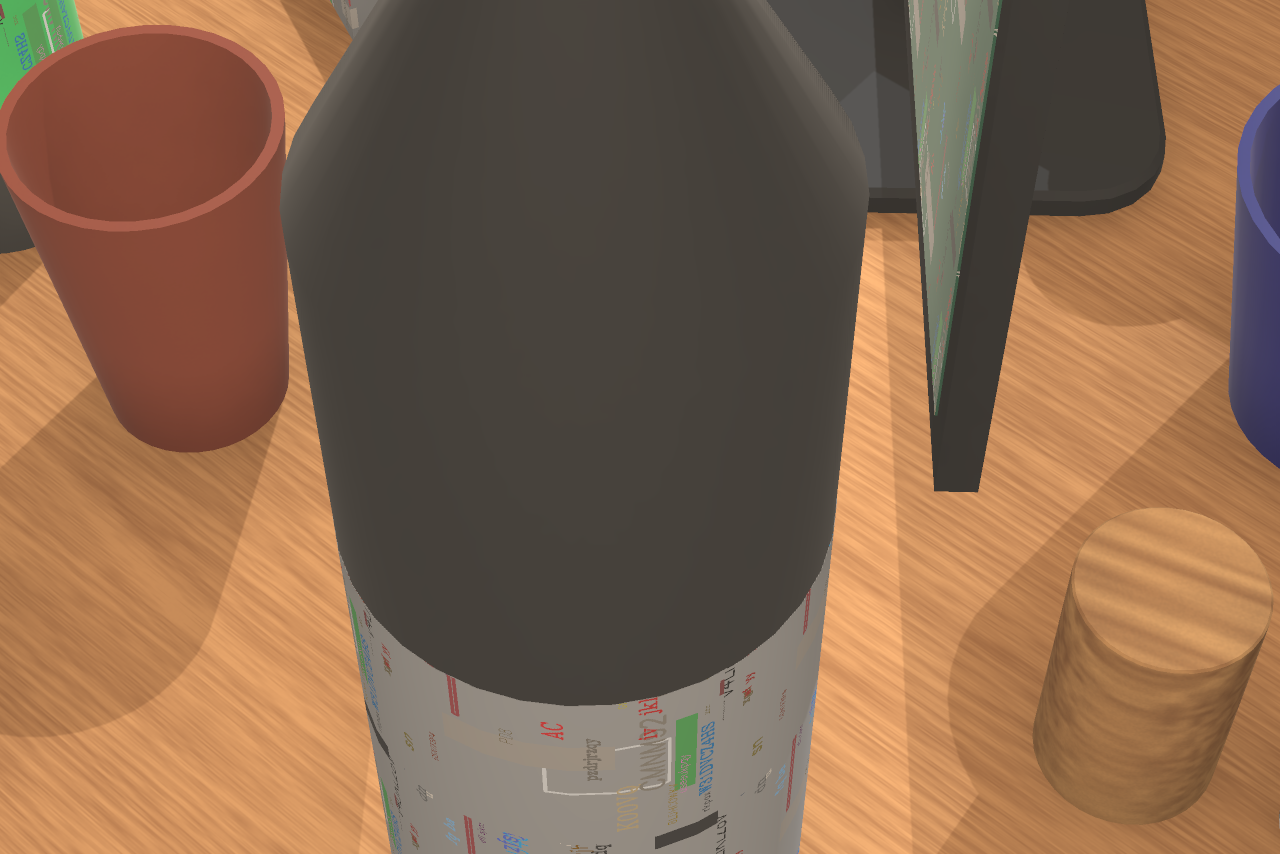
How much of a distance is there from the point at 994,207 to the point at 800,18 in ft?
1.108

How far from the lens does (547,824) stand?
427 mm

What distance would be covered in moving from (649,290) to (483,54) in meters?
0.039

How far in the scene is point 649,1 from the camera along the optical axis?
1.025 ft

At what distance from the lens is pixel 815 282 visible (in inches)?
13.48

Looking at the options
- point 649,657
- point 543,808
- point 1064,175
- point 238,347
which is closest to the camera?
point 649,657

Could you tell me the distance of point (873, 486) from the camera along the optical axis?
61.4cm

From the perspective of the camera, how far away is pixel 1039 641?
0.585m

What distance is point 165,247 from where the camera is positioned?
1.792 feet

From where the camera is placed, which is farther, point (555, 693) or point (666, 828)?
point (666, 828)

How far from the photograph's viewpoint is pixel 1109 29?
2.306ft

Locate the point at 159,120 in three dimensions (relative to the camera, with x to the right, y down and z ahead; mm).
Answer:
(-119, -76, 597)

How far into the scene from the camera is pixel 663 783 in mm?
419

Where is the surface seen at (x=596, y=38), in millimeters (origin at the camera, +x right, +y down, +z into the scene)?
(-6, -50, 311)

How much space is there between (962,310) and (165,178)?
0.908 ft

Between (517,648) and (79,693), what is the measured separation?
0.227m

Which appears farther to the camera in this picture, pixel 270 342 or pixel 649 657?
pixel 270 342
